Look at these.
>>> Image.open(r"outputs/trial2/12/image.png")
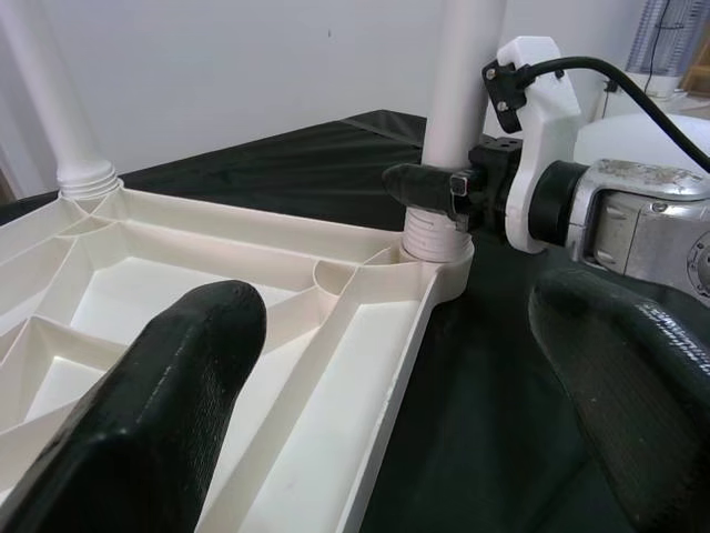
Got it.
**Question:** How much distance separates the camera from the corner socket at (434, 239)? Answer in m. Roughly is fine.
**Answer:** 0.32

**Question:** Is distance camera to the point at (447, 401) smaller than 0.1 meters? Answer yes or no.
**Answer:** No.

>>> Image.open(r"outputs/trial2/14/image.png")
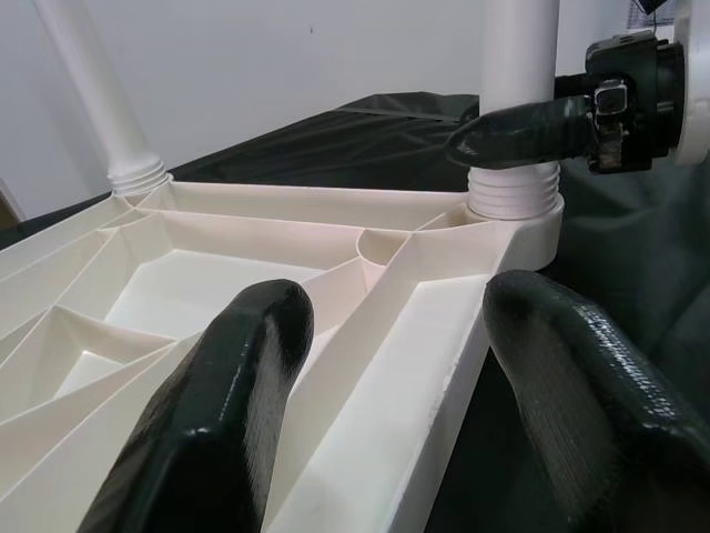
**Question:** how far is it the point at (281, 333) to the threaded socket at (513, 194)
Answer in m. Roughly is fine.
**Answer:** 0.21

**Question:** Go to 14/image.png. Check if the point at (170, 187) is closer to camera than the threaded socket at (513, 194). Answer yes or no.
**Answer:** No.

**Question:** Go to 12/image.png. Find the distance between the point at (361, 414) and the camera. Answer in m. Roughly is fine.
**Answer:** 0.25

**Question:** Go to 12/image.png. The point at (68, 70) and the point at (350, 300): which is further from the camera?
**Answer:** point at (68, 70)

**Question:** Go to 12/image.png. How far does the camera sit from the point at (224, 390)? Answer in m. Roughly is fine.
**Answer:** 0.08

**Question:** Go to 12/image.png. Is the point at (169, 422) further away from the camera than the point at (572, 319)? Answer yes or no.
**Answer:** No.

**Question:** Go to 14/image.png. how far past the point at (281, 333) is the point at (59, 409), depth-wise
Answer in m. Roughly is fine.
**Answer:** 0.09

